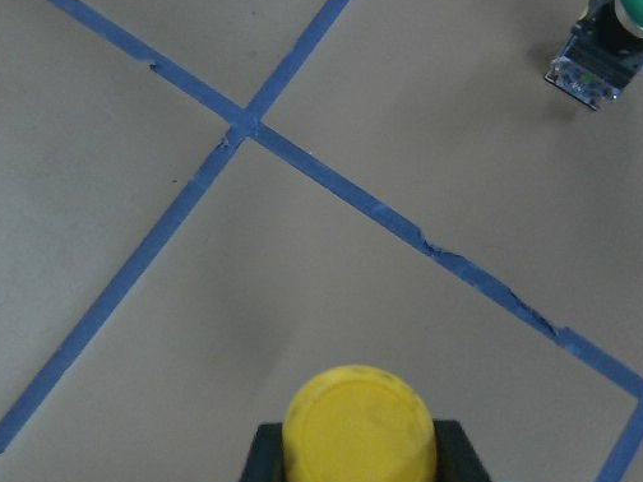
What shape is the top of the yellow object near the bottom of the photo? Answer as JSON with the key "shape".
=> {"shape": "round"}
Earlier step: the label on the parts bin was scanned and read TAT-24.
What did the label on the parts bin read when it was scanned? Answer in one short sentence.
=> The label on the parts bin read TAT-24.
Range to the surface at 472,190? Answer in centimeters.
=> 30.0 cm
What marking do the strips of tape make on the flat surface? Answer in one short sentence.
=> The blue strips cross each other like the lines of a grid.
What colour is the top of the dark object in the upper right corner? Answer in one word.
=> Green
